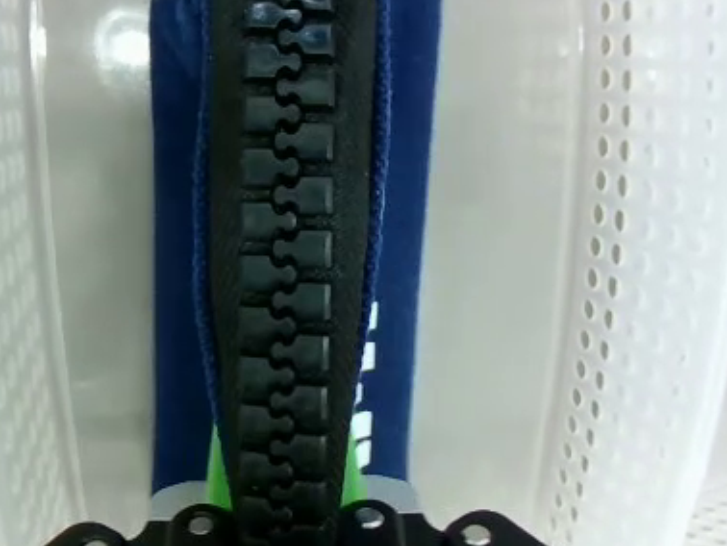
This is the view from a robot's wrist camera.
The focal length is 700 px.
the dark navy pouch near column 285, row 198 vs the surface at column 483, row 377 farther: surface at column 483, row 377
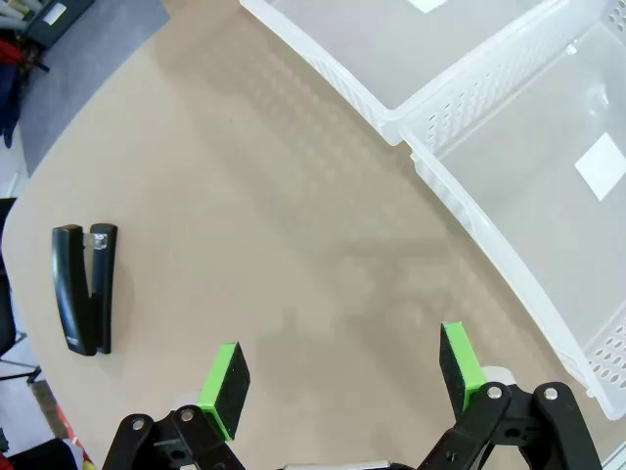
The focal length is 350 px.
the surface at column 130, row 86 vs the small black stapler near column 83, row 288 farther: surface at column 130, row 86
